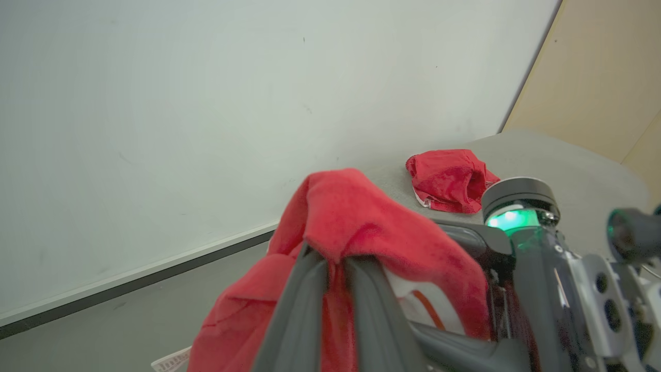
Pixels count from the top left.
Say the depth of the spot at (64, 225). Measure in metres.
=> Estimated at 0.489 metres.
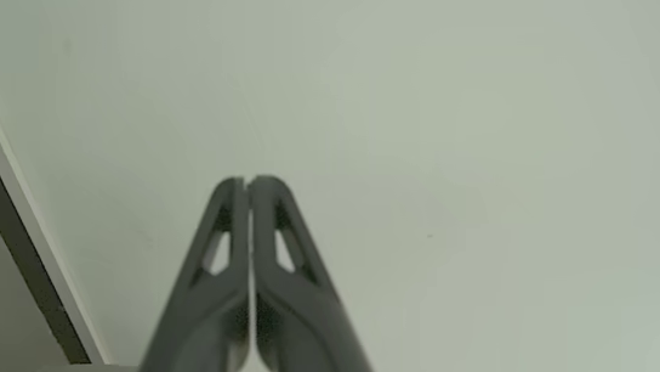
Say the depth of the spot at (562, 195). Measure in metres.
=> Estimated at 0.791 metres.
